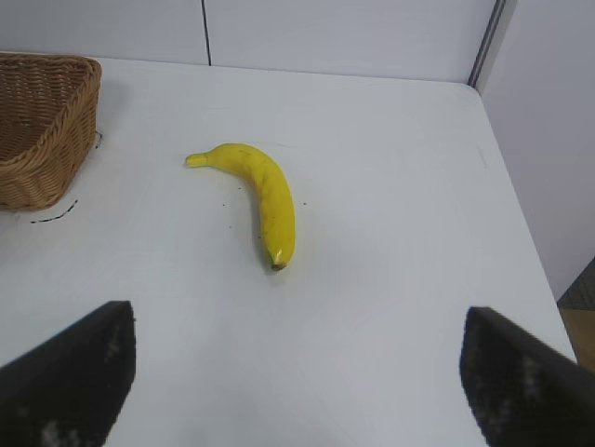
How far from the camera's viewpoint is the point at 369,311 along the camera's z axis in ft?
1.37

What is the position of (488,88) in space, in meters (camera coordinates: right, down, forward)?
(0.256, -0.169, 0.654)

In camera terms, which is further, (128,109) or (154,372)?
(128,109)

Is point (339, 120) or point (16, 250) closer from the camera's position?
point (16, 250)

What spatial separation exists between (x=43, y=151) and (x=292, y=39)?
38.5 centimetres

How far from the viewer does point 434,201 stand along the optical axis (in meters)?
0.52

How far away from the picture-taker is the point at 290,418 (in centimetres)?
34.8

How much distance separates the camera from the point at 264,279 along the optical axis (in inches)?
17.22

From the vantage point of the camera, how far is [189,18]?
66.6 cm

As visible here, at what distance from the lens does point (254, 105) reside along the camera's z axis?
2.129 feet

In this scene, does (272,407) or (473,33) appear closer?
(272,407)

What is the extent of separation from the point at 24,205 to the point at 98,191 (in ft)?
0.23

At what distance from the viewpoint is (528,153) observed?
72.1 centimetres

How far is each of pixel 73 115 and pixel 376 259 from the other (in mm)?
327

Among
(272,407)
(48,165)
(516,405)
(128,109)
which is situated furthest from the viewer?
(128,109)

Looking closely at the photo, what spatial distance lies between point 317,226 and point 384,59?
0.33 meters

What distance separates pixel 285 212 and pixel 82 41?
0.46 metres

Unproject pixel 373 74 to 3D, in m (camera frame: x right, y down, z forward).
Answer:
(0.109, -0.207, 0.716)

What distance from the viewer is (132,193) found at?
513mm

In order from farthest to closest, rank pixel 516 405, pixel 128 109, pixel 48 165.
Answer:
pixel 128 109
pixel 48 165
pixel 516 405

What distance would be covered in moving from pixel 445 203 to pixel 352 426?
270 mm

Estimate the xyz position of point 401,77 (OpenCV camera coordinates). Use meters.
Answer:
(0.151, -0.202, 0.716)

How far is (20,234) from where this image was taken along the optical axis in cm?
46.5
